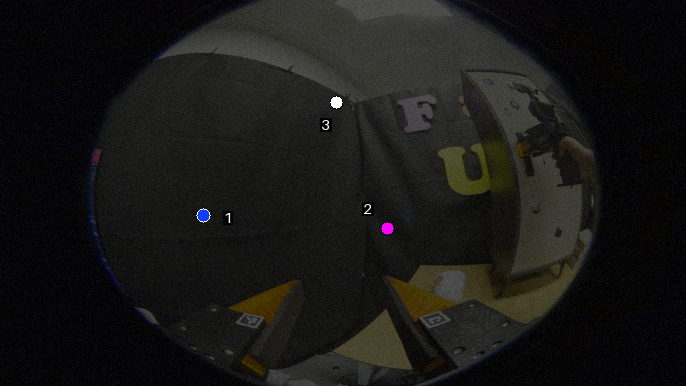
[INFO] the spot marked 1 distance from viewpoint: 47.1 cm.
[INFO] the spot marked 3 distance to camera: 125.7 cm.
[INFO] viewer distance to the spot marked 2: 116.8 cm.
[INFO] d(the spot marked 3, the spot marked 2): 122.2 cm.
